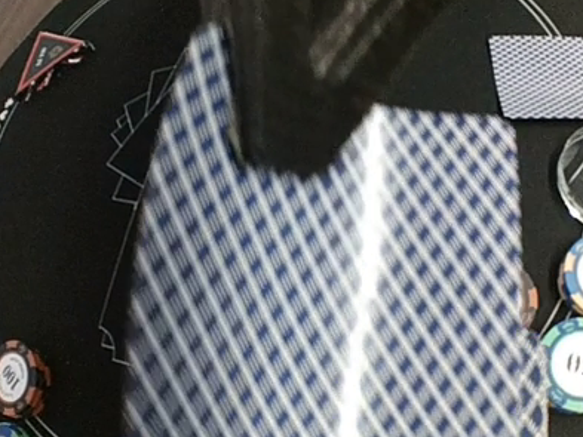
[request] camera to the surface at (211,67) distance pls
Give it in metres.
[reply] 0.070 m
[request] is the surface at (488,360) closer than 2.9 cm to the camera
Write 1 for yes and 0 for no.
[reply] 0
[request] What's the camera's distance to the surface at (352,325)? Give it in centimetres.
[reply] 6.9 cm
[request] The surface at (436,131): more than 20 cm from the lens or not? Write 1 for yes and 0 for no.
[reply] 0
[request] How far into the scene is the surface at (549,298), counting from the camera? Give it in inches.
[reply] 7.7 in
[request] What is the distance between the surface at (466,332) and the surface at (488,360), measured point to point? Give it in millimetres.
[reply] 6 mm
